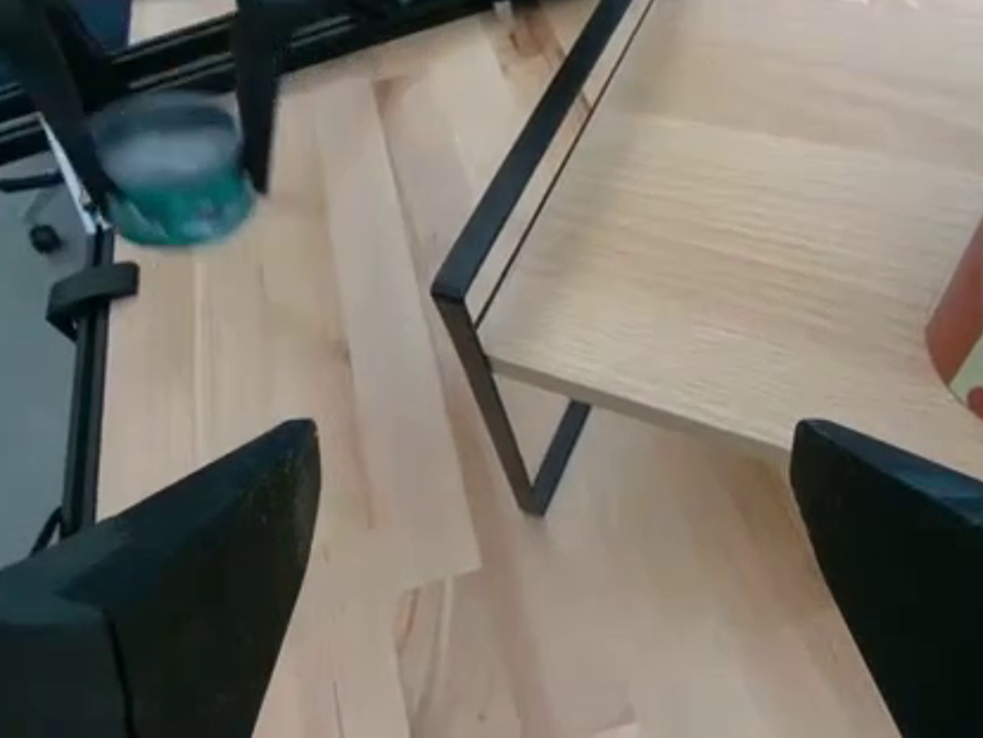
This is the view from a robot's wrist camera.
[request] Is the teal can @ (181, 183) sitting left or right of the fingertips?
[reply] Left
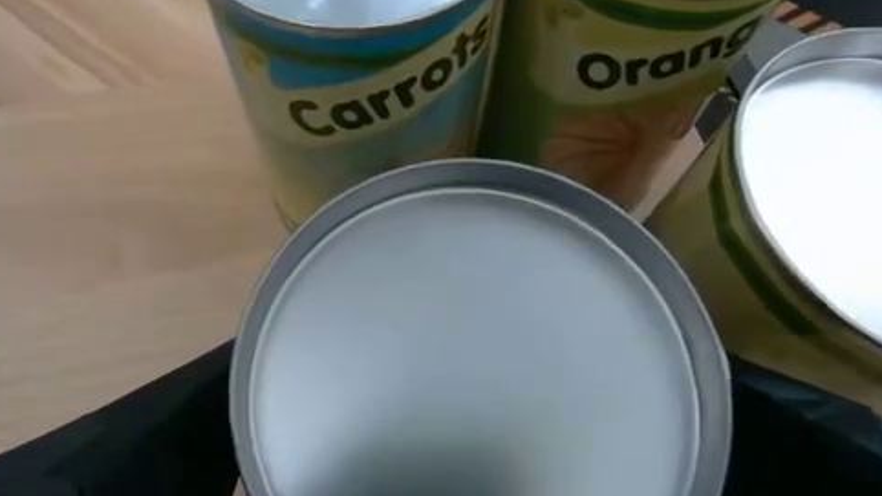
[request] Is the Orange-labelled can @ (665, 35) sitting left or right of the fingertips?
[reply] Right
